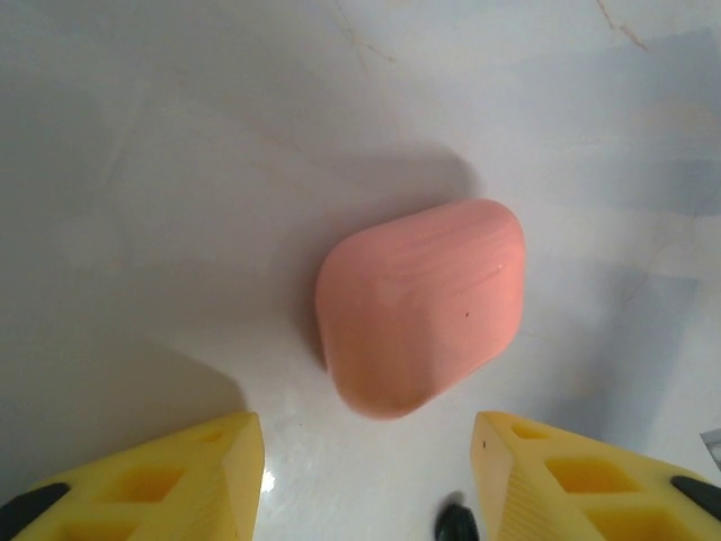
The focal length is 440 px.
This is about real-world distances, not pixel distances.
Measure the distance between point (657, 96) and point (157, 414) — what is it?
22.0 centimetres

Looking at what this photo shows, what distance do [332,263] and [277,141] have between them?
0.084ft

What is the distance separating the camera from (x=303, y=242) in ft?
0.304

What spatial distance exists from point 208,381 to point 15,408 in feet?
0.098

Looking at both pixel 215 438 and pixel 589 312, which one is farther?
pixel 589 312

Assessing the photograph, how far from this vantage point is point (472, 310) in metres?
0.102

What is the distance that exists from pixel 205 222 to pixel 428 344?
0.051 m

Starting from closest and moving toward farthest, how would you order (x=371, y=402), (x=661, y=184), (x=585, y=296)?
(x=371, y=402)
(x=585, y=296)
(x=661, y=184)

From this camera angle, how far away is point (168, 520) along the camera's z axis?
0.054m

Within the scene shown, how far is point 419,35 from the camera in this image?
0.331 ft

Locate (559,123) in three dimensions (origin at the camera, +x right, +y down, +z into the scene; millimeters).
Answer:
(65, -48, 144)

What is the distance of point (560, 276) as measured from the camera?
0.165 m

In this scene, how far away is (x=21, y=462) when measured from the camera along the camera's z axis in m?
0.069

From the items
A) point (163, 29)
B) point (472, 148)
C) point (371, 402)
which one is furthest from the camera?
point (472, 148)

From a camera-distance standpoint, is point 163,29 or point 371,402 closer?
point 163,29

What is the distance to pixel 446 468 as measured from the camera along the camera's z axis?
14.3 centimetres

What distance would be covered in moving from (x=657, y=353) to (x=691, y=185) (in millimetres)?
97

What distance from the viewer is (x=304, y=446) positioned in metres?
0.104

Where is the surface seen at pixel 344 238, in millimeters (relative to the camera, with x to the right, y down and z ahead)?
(-4, -7, 99)

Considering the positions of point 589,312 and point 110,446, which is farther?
point 589,312

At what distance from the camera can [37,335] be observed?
0.218 feet

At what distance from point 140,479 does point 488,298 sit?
0.078 metres

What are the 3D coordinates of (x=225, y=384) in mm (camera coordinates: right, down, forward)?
(-27, 23, 88)
